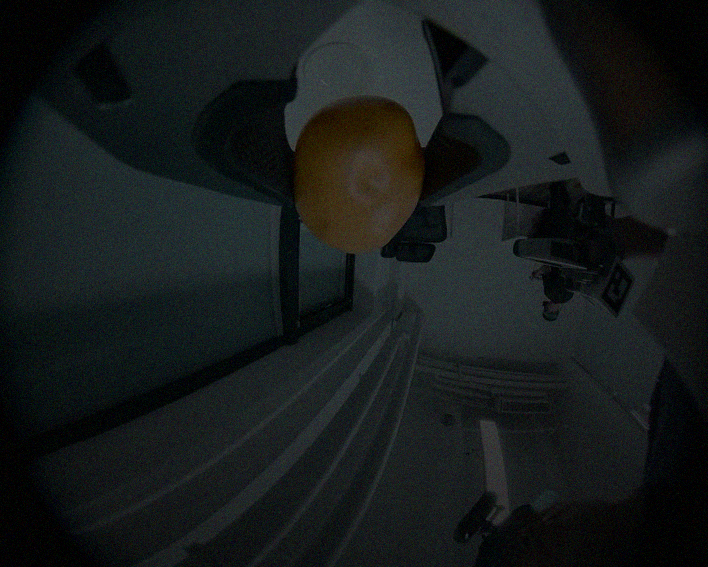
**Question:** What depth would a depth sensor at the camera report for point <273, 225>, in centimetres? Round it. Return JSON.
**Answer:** {"estimate_cm": 100}

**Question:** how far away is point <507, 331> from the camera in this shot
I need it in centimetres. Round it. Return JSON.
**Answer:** {"estimate_cm": 217}

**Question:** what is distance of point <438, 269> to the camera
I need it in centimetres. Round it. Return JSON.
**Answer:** {"estimate_cm": 261}

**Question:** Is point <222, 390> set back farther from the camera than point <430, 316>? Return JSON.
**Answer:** {"estimate": false}

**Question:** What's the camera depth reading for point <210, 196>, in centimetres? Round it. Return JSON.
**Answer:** {"estimate_cm": 61}

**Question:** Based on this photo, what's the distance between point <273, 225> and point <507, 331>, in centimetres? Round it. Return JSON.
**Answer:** {"estimate_cm": 349}

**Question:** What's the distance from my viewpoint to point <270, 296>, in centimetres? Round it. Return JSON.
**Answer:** {"estimate_cm": 105}

